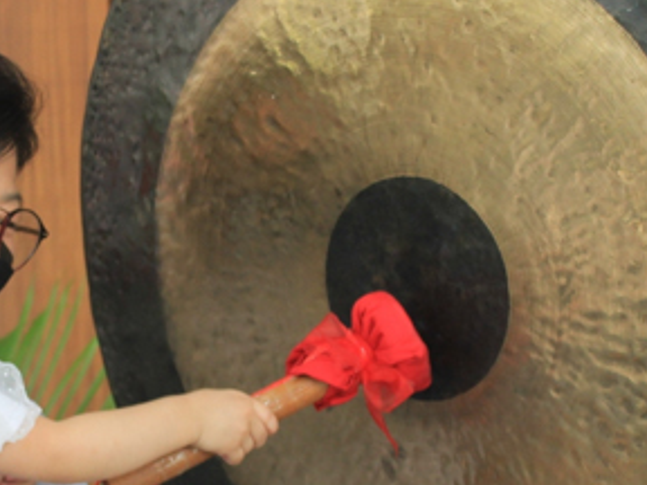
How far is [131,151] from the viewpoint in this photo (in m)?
1.08

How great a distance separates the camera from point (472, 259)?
0.87m

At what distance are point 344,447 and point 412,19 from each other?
310 mm

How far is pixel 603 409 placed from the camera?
2.67 feet

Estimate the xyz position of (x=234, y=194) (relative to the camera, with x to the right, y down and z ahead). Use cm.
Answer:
(-7, -4, 101)

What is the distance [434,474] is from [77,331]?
0.82m

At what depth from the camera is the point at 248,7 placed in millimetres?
964

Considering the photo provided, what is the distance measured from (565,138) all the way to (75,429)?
326 mm

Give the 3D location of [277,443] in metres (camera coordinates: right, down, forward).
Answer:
(-0.03, 0.15, 1.03)

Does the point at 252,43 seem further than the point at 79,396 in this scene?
No

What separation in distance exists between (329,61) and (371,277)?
0.15 meters

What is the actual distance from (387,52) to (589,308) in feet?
0.69

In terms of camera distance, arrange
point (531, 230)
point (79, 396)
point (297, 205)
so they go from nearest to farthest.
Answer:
point (531, 230) < point (297, 205) < point (79, 396)

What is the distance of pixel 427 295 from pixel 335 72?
16 centimetres

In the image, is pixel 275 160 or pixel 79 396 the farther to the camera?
pixel 79 396

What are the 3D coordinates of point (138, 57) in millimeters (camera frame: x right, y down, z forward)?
(-142, -141, 1059)

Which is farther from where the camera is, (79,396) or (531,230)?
(79,396)

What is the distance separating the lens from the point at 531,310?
841 mm

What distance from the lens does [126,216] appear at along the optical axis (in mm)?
1084

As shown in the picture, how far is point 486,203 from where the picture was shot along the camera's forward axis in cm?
85

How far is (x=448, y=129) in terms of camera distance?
86cm

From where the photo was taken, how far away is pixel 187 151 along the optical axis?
3.38ft

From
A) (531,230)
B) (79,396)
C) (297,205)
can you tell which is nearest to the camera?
(531,230)
